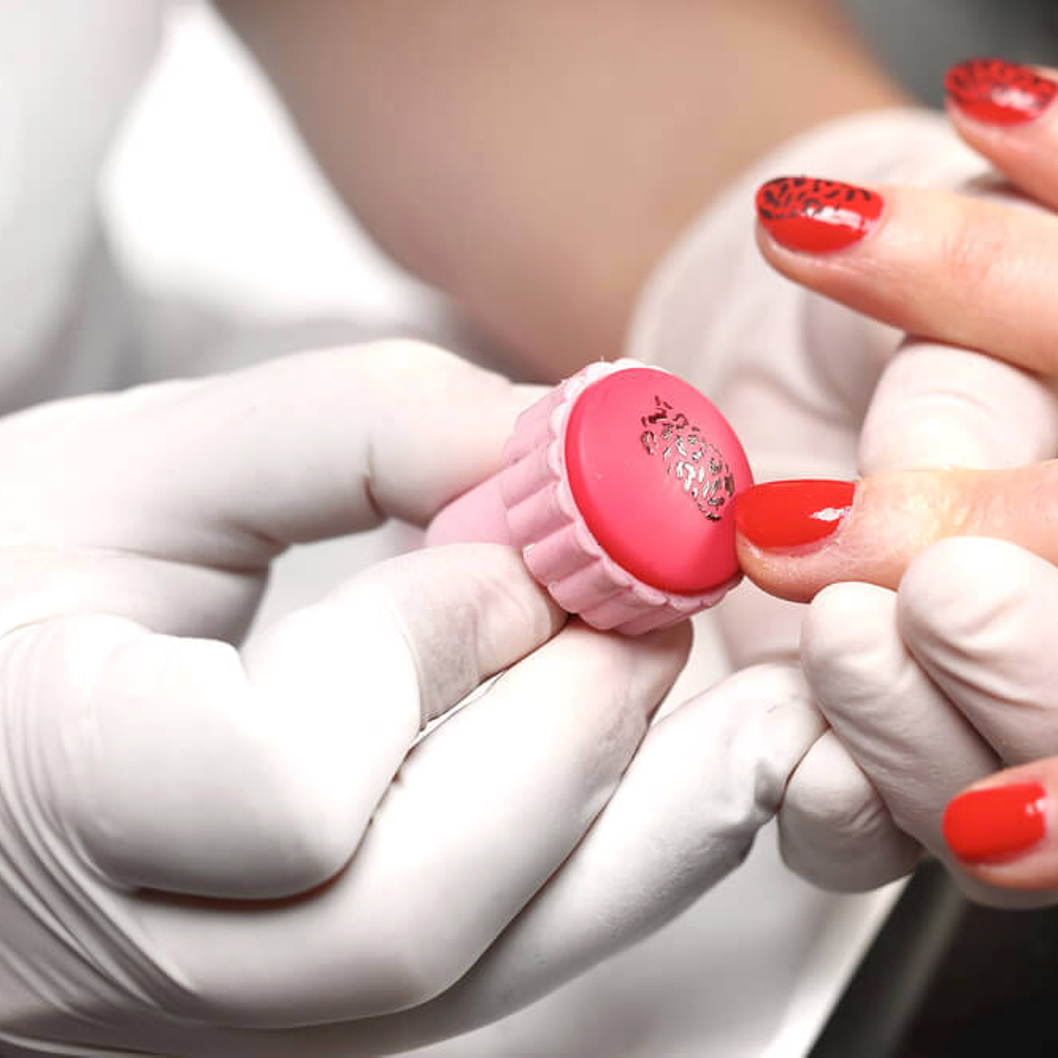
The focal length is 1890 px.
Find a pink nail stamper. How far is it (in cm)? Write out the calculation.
Pixel: (614, 497)
Edges: (446, 506), (747, 487)
Size in pixels = √((747 - 446)² + (506 - 487)²) = 302 px
Actual size ≈ 3.2 cm
Distance from the camera = focal length · actual size / size in pixels = 1890 · 3.2 / 302 = 20.0 cm
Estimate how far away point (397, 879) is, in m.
0.192
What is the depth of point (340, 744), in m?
0.189
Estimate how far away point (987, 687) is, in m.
0.193
